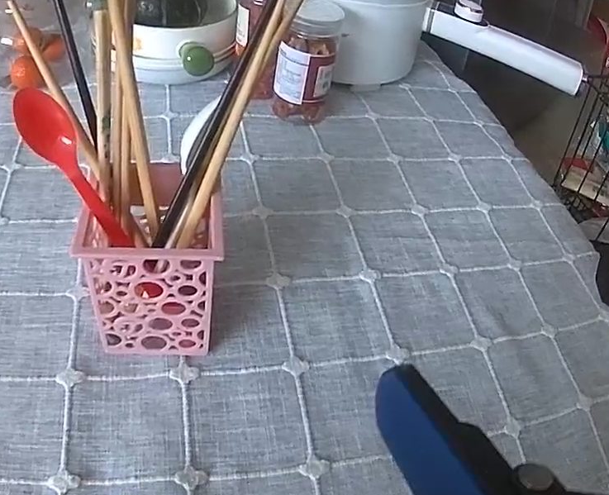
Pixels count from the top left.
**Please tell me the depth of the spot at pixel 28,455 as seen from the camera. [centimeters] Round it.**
24

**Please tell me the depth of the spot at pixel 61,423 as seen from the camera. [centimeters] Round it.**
26

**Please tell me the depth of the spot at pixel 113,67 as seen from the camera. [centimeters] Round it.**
24

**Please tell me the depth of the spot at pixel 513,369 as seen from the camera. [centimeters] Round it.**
35

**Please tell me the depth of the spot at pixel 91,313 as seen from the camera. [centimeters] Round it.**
31

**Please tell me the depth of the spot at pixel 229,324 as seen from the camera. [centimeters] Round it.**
33

